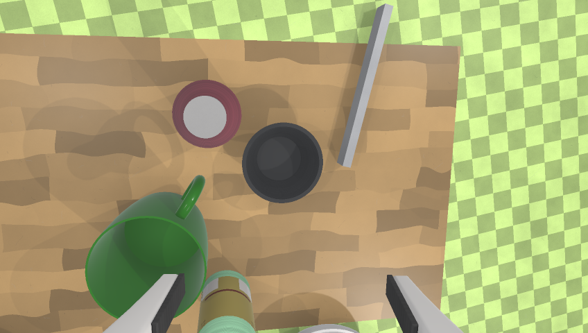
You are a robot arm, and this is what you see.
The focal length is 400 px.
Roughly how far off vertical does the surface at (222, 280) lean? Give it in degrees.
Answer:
around 0°
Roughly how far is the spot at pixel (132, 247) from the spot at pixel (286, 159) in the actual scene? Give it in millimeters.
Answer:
around 183 mm
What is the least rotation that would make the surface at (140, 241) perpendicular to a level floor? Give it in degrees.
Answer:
around 90°
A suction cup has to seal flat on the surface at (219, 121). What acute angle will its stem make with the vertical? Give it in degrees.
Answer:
around 0°
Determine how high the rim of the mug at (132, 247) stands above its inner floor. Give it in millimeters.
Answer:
around 98 mm
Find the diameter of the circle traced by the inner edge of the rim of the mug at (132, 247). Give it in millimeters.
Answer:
around 90 mm
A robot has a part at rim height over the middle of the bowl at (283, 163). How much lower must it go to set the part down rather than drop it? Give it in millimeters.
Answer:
around 30 mm
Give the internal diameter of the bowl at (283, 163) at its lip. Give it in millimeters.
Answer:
around 72 mm
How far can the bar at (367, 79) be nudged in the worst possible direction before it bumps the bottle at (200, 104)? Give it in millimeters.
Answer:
around 116 mm
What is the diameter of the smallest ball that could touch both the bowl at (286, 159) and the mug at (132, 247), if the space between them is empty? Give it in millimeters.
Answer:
around 36 mm
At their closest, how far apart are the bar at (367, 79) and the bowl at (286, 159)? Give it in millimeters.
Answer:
around 28 mm
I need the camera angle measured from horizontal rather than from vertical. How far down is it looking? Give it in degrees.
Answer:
around 76°
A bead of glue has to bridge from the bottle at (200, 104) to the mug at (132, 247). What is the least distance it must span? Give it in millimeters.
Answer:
around 31 mm
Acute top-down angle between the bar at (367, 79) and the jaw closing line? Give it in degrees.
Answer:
around 77°
